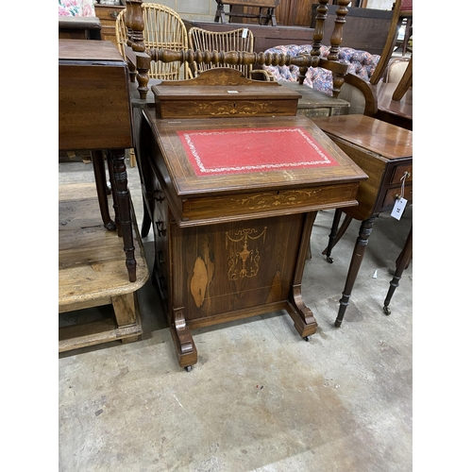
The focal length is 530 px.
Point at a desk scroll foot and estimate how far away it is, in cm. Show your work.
Location: (183, 341)
Edges: (176, 310), (189, 369)
Apparent span = sqrt((189 - 176)^2 + (369 - 310)^2) = 60 px
Physical span: about 18.7 cm
Depth = focal length * physical span / apparent span = 530 * 18.7 / 60 = 165.2 cm
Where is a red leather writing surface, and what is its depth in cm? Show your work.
Location: (253, 151)
Edges: (185, 149), (336, 162)
Apparent span = sqrt((336 - 185)^2 + (162 - 149)^2) = 152 px
Physical span: about 40.5 cm
Depth = focal length * physical span / apparent span = 530 * 40.5 / 152 = 141.2 cm
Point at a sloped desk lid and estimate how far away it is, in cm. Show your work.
Location: (252, 167)
Edges: (152, 161), (365, 175)
Apparent span = sqrt((365 - 152)^2 + (175 - 161)^2) = 213 px
Physical span: about 55.7 cm
Depth = focal length * physical span / apparent span = 530 * 55.7 / 213 = 138.6 cm
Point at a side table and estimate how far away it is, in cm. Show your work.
Location: (98, 124)
Edges: (81, 41), (132, 280)
Apparent span = sqrt((132 - 81)^2 + (280 - 41)^2) = 244 px
Physical span: about 59.4 cm
Depth = focal length * physical span / apparent span = 530 * 59.4 / 244 = 129.0 cm
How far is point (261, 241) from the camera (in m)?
1.650
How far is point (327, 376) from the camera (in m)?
1.664
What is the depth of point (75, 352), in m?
1.664
